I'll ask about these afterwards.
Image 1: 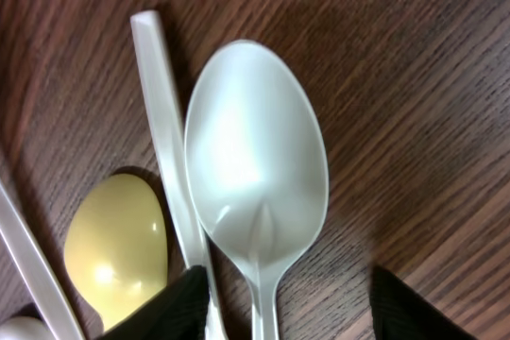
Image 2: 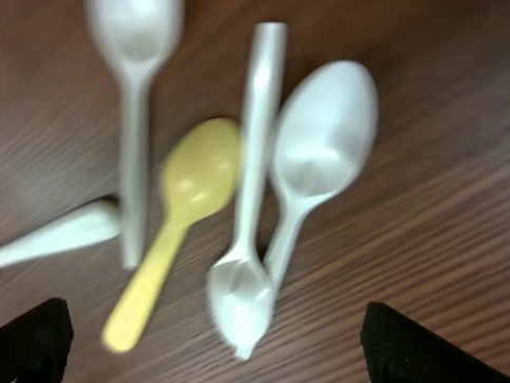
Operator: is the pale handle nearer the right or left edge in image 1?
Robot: left
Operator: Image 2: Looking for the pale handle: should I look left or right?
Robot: left
